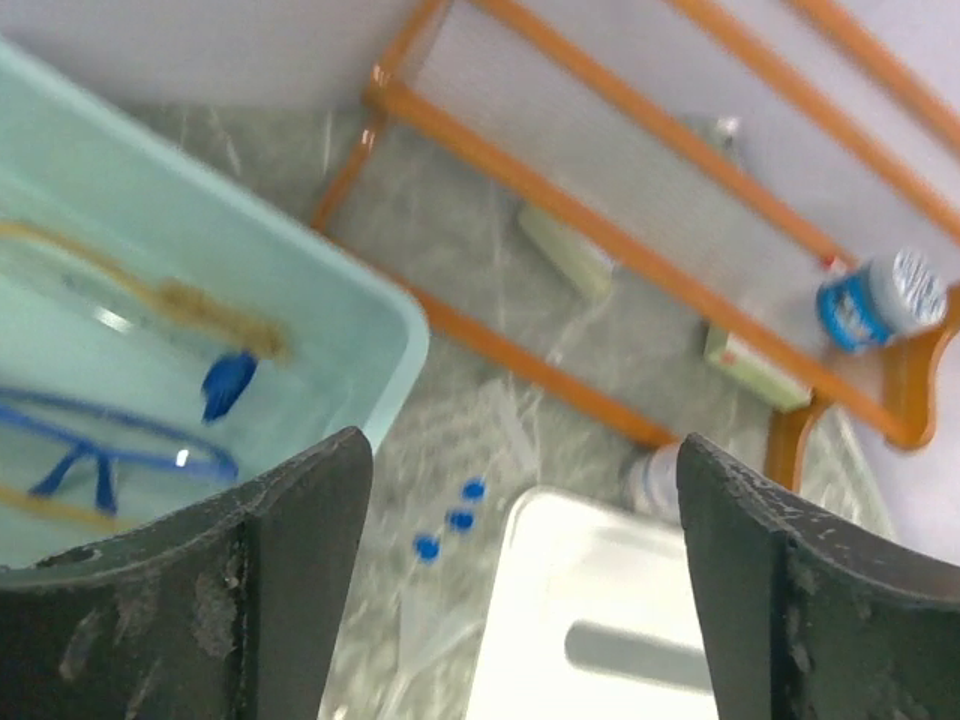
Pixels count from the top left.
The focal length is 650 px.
[request] If someone looks at this photo as it is, which side, right or left, should they search for the pale teal bin at column 32, row 156?
[reply] Left.
[request] If this photo were placed immediately to the right of another photo, would the pale teal bin at column 32, row 156 be closer to the join than to this photo's outer edge?
[reply] Yes.
